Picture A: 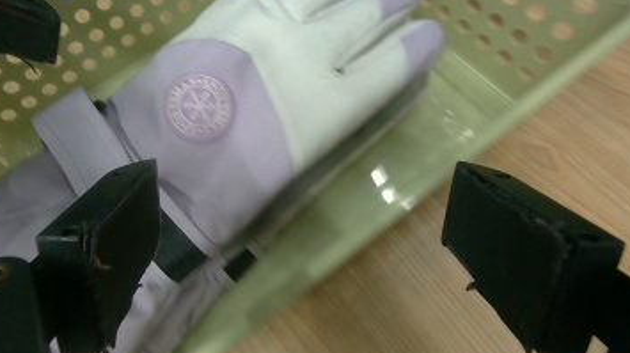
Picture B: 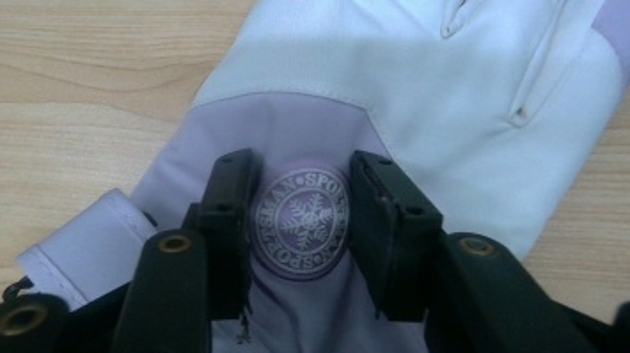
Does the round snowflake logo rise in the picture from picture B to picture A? yes
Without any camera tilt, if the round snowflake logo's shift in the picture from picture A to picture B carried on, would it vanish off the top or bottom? bottom
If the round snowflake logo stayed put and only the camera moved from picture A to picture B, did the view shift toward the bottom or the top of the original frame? the top
